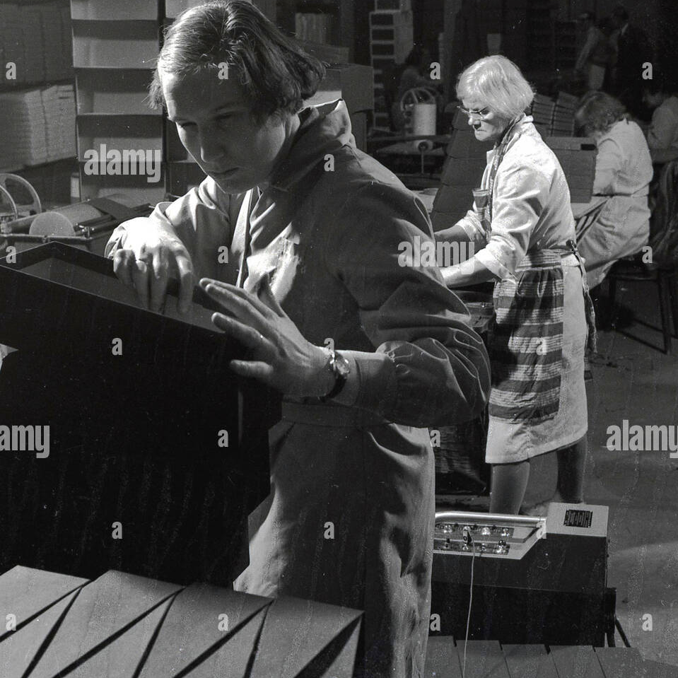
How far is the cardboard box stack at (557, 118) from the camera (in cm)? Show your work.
Edges: (531, 110), (577, 110)
Physical size ≈ 16.2 cm
Apparent size = 577 - 531 = 46 px
Focal length ≈ 1030 px
Distance = focal length * physical size / apparent size = 1030 * 16.2 / 46 = 362.7 cm
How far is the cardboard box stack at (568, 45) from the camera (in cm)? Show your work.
Edges: (568, 20), (567, 69)
Physical size ≈ 25.8 cm
Apparent size = sqrt((568 - 567)^2 + (69 - 20)^2) = 49 px
Distance = focal length * physical size / apparent size = 1030 * 25.8 / 49 = 542.3 cm
